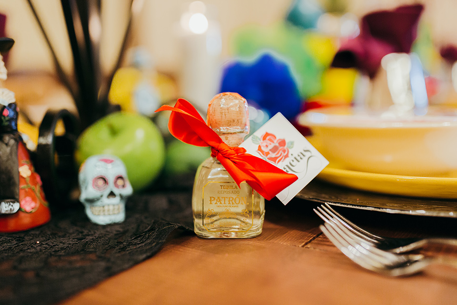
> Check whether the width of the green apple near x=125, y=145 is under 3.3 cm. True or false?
False.
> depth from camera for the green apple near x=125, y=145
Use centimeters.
38.0
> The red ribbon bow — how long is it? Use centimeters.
10.2
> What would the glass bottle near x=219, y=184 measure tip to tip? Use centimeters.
10.2
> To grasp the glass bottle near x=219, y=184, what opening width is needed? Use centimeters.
4.8
